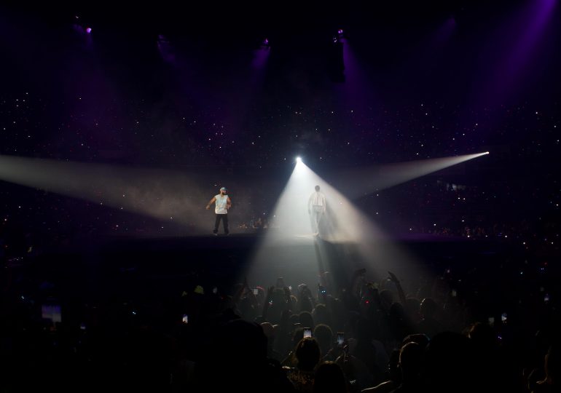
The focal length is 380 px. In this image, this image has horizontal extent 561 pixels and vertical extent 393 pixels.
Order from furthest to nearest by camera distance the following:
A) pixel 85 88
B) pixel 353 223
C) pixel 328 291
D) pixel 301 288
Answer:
1. pixel 353 223
2. pixel 85 88
3. pixel 328 291
4. pixel 301 288

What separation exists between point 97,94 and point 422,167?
1634 cm

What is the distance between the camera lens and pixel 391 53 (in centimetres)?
1812

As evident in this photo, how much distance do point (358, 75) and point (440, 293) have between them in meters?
14.6

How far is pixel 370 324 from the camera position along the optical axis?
13.5ft

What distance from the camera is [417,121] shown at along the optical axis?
19.9 metres

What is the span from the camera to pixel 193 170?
20.1 metres

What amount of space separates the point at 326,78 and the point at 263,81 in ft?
10.6

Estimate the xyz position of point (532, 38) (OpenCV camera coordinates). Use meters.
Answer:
(10.63, -6.66, 16.22)

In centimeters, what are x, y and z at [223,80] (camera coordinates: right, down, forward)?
(-282, -573, 1895)

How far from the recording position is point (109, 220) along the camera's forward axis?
18391mm

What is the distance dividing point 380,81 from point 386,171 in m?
4.70

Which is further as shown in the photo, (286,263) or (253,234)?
(253,234)

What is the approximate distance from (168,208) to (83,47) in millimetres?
8202

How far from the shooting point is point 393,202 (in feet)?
66.0

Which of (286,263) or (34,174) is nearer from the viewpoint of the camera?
(286,263)

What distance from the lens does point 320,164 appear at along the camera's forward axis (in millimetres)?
20672

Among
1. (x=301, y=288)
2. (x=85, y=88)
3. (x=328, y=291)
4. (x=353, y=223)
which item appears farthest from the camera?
(x=353, y=223)

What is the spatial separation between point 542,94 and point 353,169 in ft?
30.5

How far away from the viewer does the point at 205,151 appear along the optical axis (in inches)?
792

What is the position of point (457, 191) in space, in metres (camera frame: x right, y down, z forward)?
(9.02, -0.24, 19.53)

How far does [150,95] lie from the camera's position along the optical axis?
18.7 m

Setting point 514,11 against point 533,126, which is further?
point 533,126
